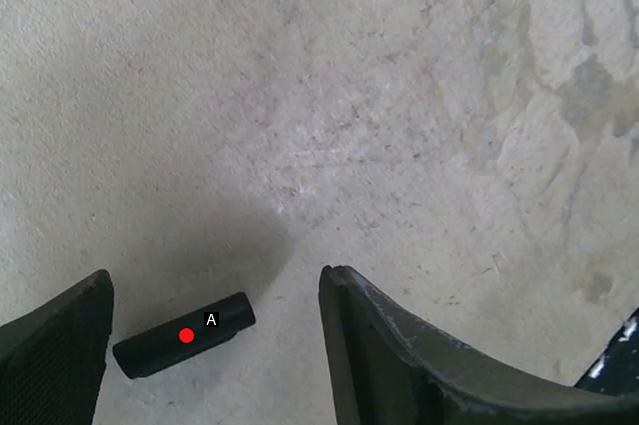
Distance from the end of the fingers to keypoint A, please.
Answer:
0.03 m
